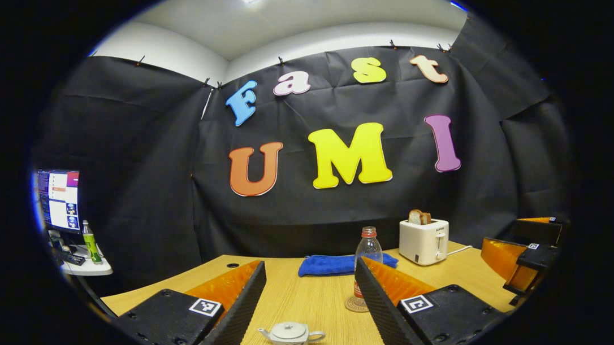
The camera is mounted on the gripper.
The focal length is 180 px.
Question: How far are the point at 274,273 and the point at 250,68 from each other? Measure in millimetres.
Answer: 1630 millimetres

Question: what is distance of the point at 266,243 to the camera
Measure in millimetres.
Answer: 754 millimetres

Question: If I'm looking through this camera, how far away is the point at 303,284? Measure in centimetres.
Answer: 44.8 centimetres

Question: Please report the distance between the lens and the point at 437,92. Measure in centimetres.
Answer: 70.4 centimetres

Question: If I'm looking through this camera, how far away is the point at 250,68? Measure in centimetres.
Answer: 125.1 centimetres

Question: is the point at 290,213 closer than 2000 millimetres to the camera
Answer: yes

